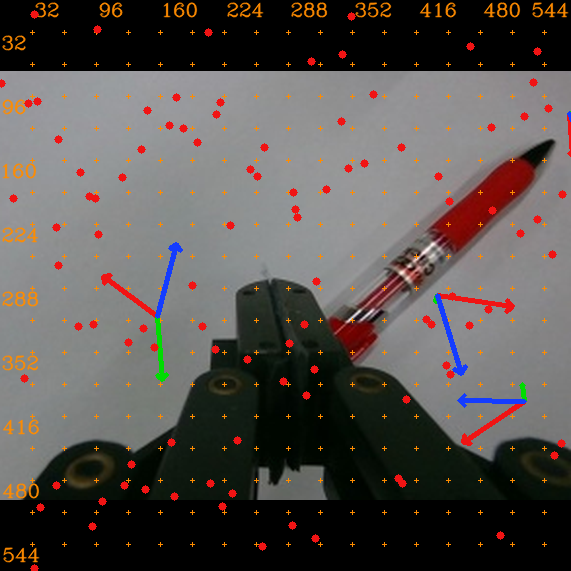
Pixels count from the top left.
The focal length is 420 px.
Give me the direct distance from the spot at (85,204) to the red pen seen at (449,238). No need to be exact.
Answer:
about 13 cm
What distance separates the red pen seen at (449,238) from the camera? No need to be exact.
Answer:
about 14 cm
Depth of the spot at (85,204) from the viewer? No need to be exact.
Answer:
about 15 cm
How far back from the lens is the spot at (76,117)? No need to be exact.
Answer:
about 17 cm
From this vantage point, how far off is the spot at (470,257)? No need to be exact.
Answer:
about 15 cm
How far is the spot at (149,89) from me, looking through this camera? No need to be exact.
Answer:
about 17 cm
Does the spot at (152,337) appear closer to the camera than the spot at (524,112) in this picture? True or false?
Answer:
true
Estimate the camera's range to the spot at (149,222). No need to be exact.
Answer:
about 15 cm
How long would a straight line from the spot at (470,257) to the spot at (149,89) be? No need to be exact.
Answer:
about 14 cm
